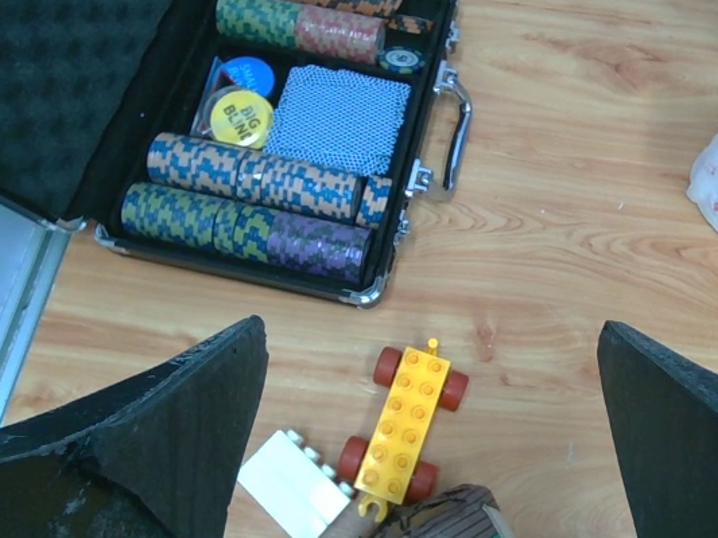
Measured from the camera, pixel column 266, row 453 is 37.3 cm away.
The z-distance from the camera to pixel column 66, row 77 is 42.9 cm.
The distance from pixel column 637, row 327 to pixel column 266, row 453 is 27.6 cm.
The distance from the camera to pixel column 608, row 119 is 47.6 cm.
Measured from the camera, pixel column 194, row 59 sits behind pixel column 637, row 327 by 7.7 cm.
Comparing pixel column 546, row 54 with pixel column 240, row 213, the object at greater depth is pixel column 546, row 54.
